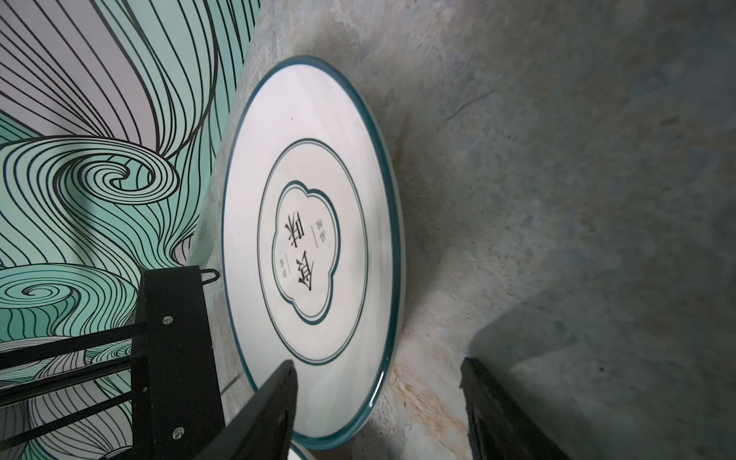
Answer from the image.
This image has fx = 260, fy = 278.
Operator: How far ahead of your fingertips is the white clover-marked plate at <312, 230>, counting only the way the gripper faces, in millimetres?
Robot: 77 millimetres.
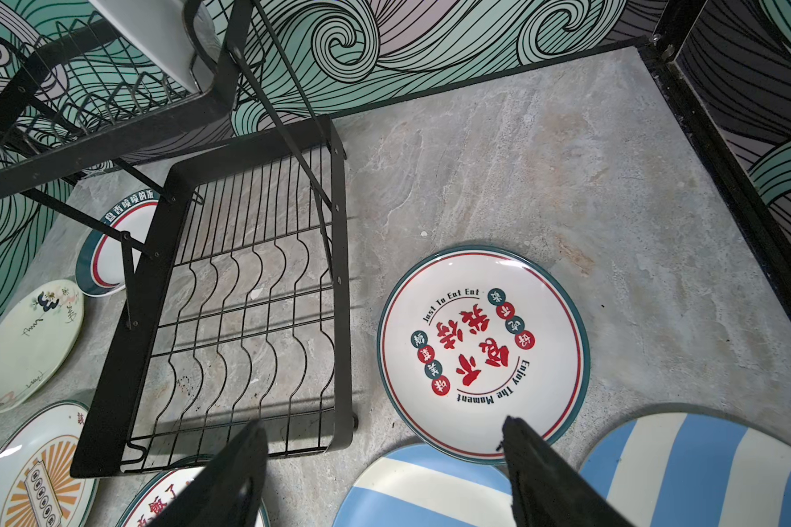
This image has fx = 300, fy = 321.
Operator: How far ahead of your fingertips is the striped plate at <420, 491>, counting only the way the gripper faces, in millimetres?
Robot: 99 millimetres.
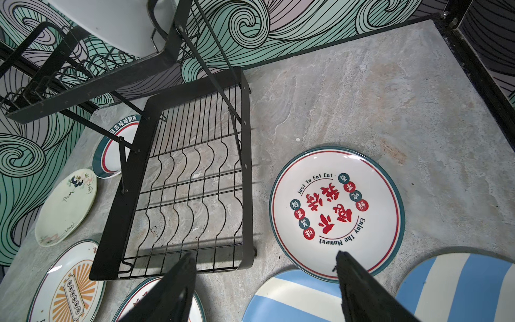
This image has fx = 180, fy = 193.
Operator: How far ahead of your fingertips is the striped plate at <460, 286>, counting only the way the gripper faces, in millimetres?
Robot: 74 millimetres.
